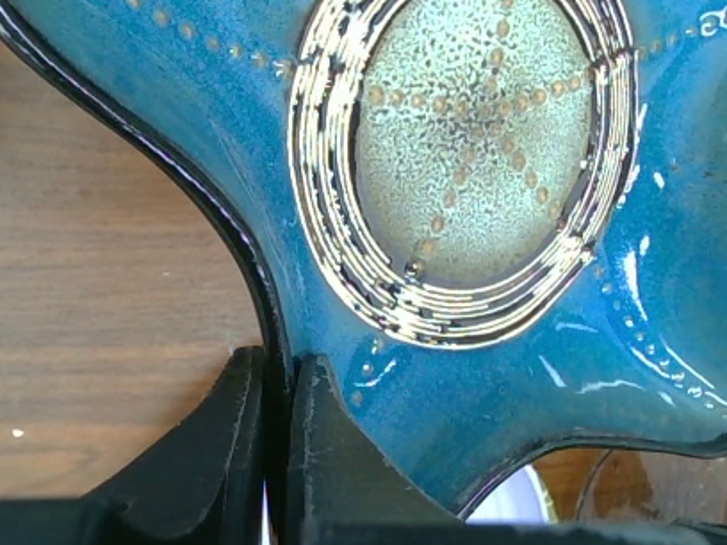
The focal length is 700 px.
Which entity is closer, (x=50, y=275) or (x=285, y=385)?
(x=285, y=385)

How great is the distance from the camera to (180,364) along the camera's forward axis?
0.31 metres

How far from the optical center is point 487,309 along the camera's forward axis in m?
0.18

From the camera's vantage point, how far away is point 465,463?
0.533 ft

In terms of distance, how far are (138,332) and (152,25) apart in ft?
0.67

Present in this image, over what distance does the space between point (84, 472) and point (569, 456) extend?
251 mm

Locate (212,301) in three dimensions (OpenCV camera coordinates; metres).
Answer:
(-0.069, 0.013, 0.313)

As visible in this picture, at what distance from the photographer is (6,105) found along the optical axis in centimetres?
27.2

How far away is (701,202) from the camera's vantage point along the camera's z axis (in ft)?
0.63

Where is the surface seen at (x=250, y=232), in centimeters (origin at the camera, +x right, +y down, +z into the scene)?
(-2.1, -0.7, 12.6)

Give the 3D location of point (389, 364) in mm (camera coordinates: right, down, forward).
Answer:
(6, 21, 161)

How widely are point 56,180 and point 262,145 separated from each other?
182 millimetres

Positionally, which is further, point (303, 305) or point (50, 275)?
point (50, 275)

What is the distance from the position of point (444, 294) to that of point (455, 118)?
0.138 ft

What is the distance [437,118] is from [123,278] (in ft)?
0.62

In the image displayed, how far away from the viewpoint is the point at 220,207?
119 millimetres

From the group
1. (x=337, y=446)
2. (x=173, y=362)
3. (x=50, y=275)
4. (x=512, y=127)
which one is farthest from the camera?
(x=173, y=362)

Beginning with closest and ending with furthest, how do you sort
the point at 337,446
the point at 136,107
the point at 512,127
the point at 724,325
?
the point at 337,446
the point at 136,107
the point at 512,127
the point at 724,325

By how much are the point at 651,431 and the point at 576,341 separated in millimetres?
31

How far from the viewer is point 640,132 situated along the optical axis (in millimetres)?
186

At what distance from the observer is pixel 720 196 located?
19.0 centimetres

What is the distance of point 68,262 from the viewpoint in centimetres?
29.0

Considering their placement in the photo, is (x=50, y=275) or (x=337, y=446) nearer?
(x=337, y=446)
